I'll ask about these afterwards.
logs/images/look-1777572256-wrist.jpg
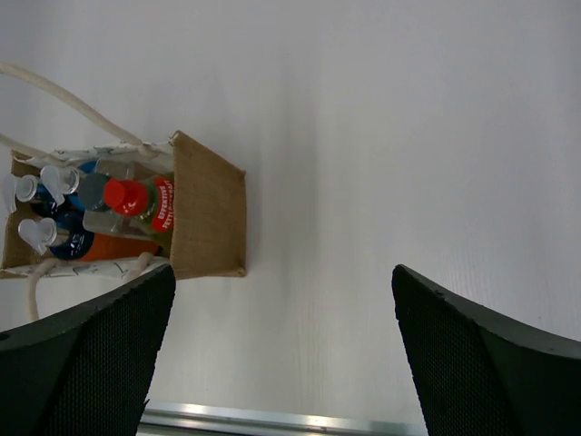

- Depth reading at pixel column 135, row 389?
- 11 cm
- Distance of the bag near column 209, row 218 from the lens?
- 39 cm
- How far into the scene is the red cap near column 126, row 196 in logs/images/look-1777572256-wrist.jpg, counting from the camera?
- 28 cm
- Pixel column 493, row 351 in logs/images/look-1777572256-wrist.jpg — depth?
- 8 cm
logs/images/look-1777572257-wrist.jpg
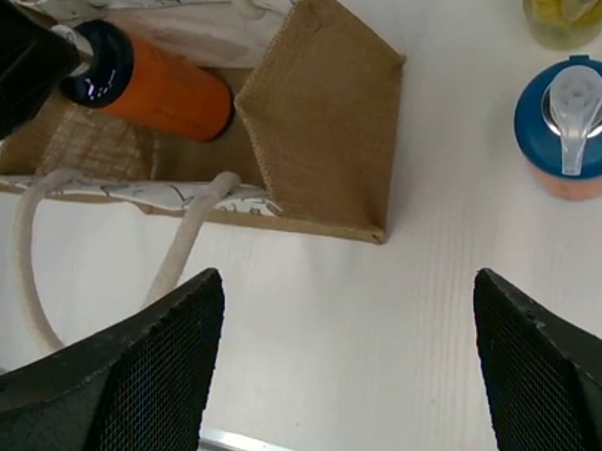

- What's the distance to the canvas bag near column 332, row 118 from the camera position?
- 37 cm
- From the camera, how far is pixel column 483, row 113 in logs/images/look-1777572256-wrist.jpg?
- 41 cm
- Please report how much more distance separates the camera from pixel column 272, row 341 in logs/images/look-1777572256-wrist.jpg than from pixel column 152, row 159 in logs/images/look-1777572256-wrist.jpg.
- 6 cm
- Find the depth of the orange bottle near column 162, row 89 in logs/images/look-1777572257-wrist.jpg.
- 40 cm
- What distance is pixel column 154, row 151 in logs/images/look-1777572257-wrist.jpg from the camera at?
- 50 cm
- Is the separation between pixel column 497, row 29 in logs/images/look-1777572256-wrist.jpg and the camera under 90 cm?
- yes
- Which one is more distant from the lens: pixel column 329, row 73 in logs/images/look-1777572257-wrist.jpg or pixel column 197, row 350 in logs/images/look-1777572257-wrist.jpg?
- pixel column 329, row 73 in logs/images/look-1777572257-wrist.jpg
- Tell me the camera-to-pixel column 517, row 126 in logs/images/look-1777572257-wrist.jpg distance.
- 26 cm
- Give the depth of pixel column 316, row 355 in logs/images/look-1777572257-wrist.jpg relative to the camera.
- 44 cm
